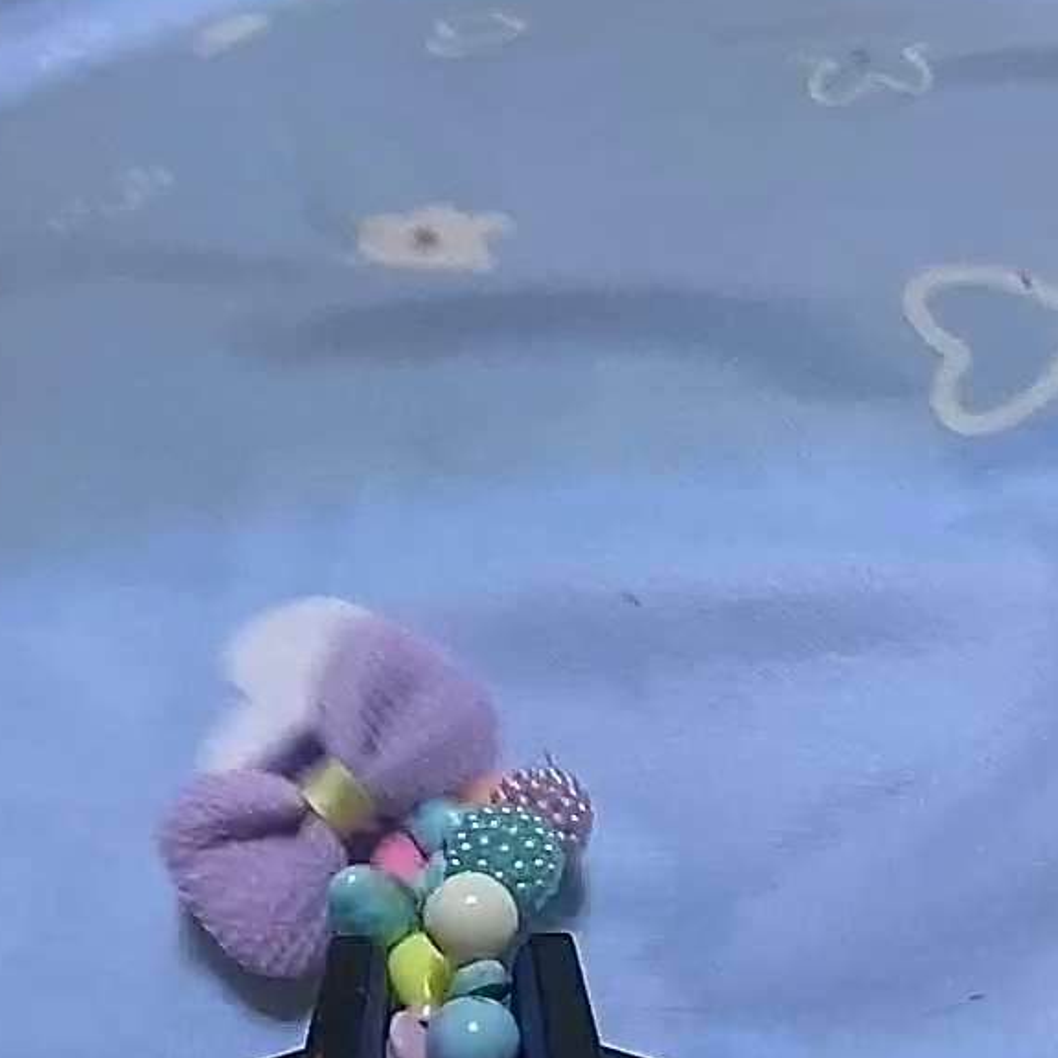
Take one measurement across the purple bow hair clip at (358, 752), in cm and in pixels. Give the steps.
Actual size ≈ 4.9 cm
Endpoints: (205, 930), (444, 653)
Size in the image = √((444 − 205)² + (930 − 653)²) = 366 px
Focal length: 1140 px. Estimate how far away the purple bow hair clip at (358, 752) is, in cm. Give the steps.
Depth = focal length × actual size ÷ size in the image = 1140 × 4.9 ÷ 366 = 15.3 cm
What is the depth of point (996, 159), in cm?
22.4
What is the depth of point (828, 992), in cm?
11.9
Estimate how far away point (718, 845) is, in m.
0.138
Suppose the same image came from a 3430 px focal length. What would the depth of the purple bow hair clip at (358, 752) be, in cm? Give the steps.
Depth = focal length × actual size ÷ size in the image = 3430 × 4.9 ÷ 366 = 45.9 cm
